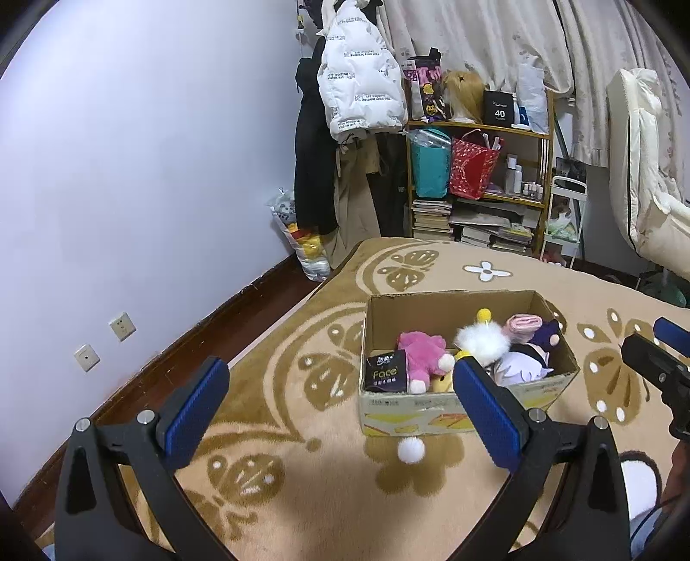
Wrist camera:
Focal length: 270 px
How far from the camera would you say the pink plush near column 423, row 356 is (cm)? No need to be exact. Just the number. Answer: 28
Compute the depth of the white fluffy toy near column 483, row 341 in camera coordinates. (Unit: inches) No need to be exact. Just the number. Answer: 10
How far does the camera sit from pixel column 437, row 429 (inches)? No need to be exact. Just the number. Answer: 10
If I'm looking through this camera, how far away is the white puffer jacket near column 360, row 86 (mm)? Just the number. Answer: 770
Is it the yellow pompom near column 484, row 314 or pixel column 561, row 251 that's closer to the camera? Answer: yellow pompom near column 484, row 314
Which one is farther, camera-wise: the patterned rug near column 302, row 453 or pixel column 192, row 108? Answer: pixel column 192, row 108
